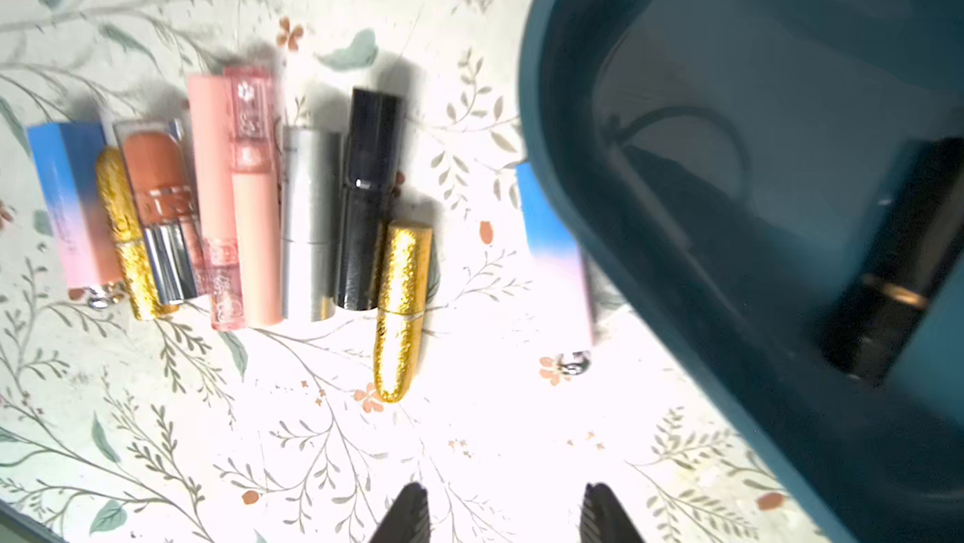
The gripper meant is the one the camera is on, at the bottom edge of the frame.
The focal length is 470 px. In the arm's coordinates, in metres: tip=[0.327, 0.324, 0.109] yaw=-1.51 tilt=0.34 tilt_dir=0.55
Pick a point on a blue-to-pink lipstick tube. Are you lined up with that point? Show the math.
Blue-to-pink lipstick tube: at (549, 264)
Going straight down, the gripper lands at: (552, 351)
Gap right in the picture ≈ -0.001 m
Gap up in the picture ≈ 0.032 m
Picture right, in the arm's axes = (cos(yaw), sin(yaw)) = (cos(-1.51), sin(-1.51)) = (0.061, -0.998)
Picture up, in the arm's axes = (-sin(yaw), cos(yaw)) = (0.998, 0.061)
Move = gap right · picture right + gap up · picture up = -0.001 · (0.061, -0.998) + 0.032 · (0.998, 0.061) = (0.032, 0.003) m
Goal = tip + move = (0.327, 0.324) + (0.032, 0.003) = (0.359, 0.327) m
Distance to move = √(0.032² + 0.003²) = 0.032 m
Lined up (within 0.02 m)? 0.032 ≥ 0.02, so no
